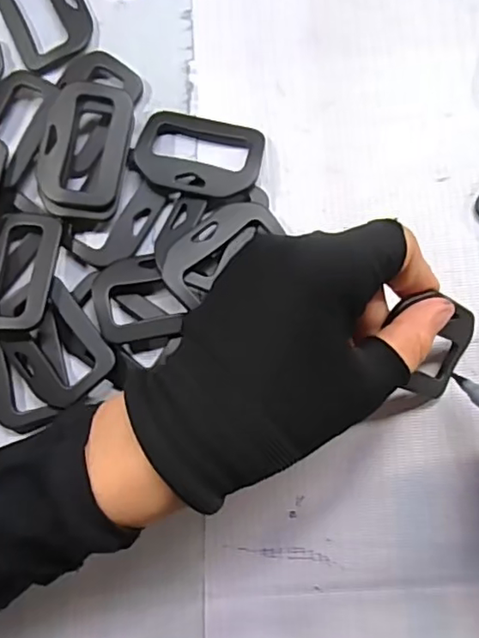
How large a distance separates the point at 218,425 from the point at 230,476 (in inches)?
0.70

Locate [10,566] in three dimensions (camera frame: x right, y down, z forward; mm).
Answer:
(-77, 83, 194)

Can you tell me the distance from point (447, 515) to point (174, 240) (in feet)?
0.580

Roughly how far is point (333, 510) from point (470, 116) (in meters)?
0.200

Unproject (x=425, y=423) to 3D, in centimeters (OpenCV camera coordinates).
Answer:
(8.5, 4.8, 26.5)

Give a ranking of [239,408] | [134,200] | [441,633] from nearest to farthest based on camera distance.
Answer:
[239,408]
[441,633]
[134,200]

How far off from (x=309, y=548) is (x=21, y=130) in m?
0.248

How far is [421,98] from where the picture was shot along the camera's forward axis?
0.966ft

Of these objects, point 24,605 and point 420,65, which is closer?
point 24,605

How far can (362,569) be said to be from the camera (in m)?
0.255

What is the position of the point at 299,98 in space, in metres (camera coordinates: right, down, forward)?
(0.030, -0.111, 0.300)

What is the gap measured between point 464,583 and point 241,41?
28.2 centimetres

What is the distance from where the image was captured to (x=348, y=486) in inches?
10.35

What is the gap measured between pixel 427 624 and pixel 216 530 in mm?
100

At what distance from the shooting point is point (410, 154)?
0.949 ft

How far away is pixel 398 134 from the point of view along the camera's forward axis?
0.957ft

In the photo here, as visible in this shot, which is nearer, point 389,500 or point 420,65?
point 389,500

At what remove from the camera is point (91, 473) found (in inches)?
7.59

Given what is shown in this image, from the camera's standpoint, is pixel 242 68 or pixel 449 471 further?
pixel 242 68

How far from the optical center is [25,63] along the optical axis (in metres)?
0.315

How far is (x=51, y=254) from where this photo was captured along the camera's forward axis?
28.3 centimetres

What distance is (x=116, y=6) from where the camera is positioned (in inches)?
12.47

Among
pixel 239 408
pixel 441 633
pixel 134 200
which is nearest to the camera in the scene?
pixel 239 408
